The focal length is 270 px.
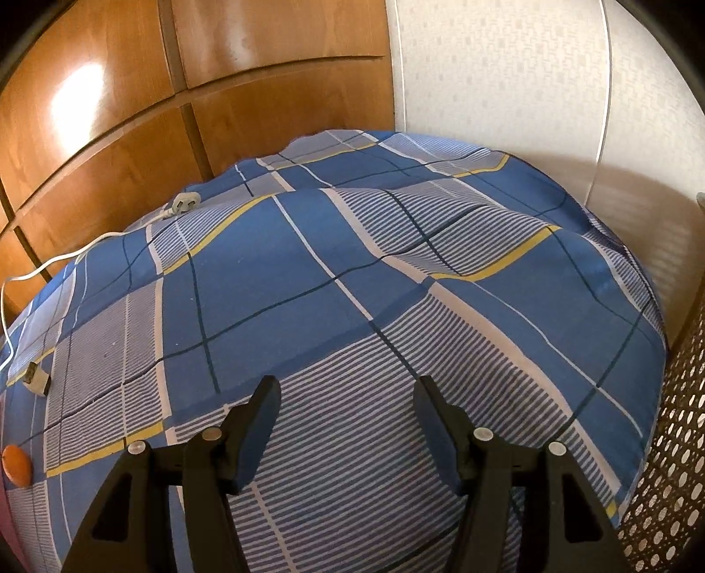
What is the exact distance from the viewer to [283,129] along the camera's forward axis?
1.268ft

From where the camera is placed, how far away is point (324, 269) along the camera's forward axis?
0.19 meters

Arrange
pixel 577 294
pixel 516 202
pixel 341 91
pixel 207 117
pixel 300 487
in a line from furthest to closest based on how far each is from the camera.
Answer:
pixel 341 91 > pixel 207 117 > pixel 516 202 > pixel 577 294 > pixel 300 487

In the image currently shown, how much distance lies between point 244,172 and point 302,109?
0.16m

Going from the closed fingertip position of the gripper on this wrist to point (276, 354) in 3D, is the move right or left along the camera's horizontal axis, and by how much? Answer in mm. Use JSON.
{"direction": "left", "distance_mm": 40}

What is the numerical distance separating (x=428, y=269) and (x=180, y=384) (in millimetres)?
168

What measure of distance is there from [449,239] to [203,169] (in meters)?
0.40

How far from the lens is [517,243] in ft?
0.56

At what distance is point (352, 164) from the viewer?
321 mm

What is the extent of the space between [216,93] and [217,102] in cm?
1.6

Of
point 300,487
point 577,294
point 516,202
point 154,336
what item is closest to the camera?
point 300,487

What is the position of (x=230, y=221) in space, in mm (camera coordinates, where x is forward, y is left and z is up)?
(213, 102, 75)

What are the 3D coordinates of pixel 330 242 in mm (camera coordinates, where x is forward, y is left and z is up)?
(203, 13, 50)

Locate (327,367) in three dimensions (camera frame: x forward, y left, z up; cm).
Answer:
(13.7, 1.0, -3.1)

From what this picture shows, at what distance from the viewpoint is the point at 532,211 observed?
0.23 metres

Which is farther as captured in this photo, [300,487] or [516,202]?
[516,202]

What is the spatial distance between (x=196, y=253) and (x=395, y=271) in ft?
0.58

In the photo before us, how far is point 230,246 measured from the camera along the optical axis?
0.21 metres

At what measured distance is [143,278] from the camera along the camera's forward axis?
21.4 centimetres

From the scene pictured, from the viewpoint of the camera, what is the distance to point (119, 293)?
20.5 centimetres

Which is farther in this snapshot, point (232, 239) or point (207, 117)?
point (207, 117)

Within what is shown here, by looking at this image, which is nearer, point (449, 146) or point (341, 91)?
point (449, 146)

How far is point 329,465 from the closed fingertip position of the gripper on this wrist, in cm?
4.2

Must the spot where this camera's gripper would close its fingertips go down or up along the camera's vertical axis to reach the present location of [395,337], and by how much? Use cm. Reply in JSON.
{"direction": "up", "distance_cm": 2.0}

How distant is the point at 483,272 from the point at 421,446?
12.4 centimetres

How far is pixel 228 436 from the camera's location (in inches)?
2.92

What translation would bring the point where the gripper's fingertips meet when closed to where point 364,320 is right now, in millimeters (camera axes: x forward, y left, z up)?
(25, -9, 29)
